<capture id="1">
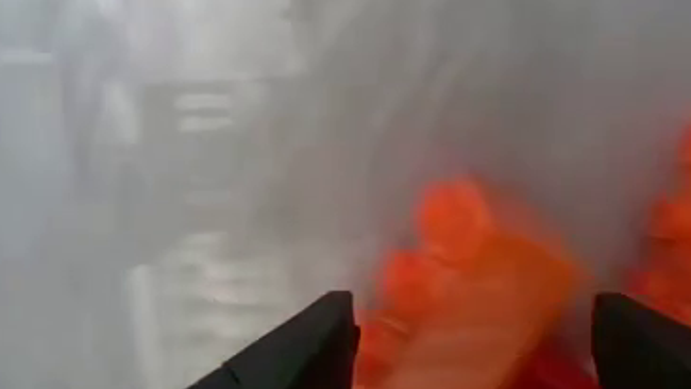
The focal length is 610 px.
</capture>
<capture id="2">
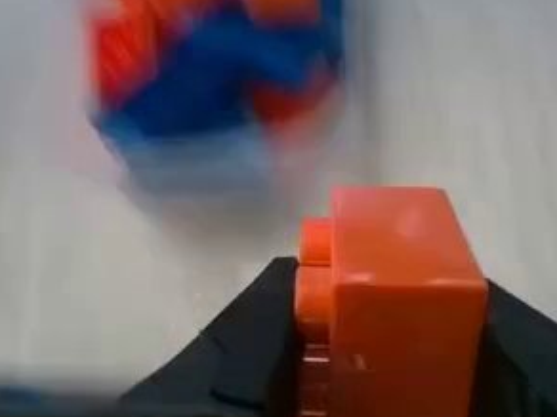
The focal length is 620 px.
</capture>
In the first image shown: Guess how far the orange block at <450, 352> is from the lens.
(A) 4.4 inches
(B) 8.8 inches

(A)

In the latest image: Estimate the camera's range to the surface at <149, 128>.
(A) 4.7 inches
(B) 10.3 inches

(B)

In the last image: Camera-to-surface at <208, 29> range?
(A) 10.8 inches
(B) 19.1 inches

(A)

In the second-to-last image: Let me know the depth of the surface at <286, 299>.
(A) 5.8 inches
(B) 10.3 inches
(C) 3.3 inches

(A)

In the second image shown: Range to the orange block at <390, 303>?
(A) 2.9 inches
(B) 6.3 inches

(A)

